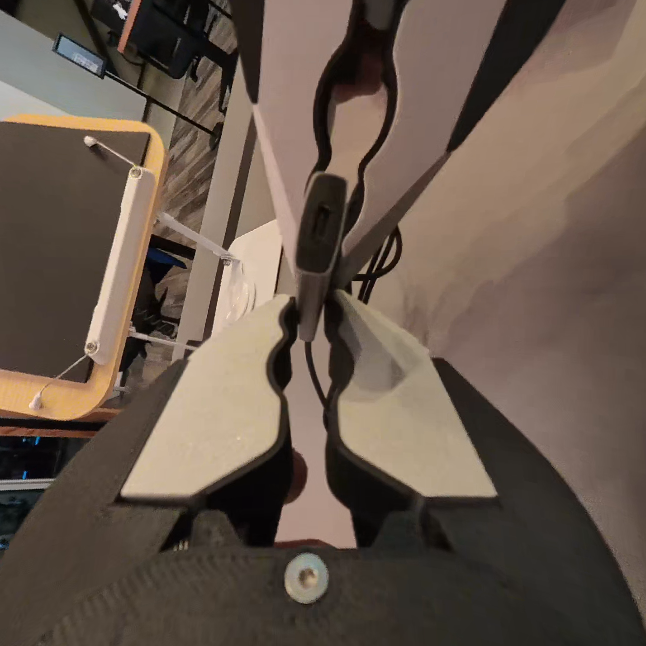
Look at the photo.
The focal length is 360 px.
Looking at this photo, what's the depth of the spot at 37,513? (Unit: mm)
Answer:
I'd estimate 58 mm.
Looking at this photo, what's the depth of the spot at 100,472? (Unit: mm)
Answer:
I'd estimate 65 mm.
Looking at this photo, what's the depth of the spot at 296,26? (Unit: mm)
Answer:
I'd estimate 103 mm.
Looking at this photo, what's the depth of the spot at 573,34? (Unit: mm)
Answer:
I'd estimate 240 mm.
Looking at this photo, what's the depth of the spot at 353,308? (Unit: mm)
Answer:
I'd estimate 114 mm.
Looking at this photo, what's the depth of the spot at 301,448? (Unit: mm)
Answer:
I'd estimate 352 mm.
